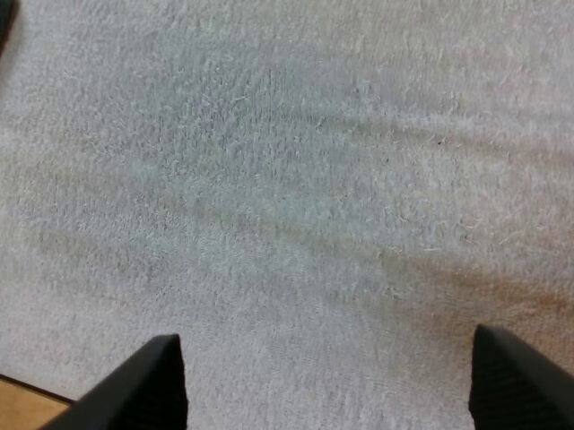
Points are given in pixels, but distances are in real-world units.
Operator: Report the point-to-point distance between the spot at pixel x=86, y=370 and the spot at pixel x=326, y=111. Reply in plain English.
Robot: About 23.3 cm, straight-line.
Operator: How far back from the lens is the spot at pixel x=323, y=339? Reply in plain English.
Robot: Somewhere near 31.1 cm.
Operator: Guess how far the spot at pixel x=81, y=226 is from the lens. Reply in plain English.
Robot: The camera is 38.2 cm from the spot at pixel x=81, y=226.
